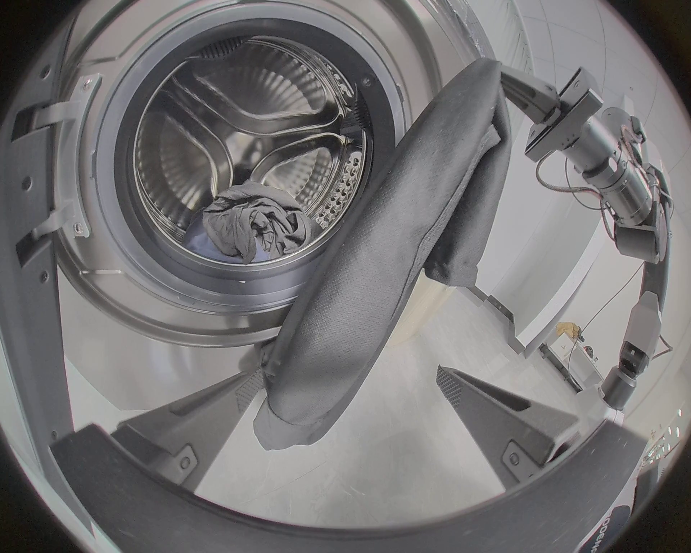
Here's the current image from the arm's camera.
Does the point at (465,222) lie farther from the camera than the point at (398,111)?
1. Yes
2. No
2.
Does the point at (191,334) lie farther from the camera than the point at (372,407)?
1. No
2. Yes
1.
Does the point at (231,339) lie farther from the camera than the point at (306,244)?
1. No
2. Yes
1.
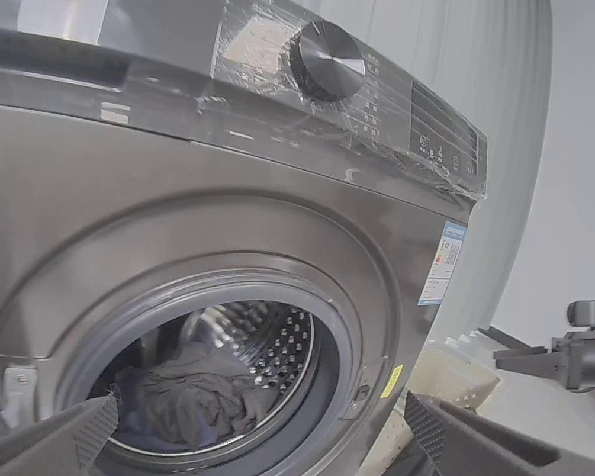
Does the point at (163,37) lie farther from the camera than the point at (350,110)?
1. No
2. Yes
1.
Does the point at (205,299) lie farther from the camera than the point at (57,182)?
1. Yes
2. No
1.
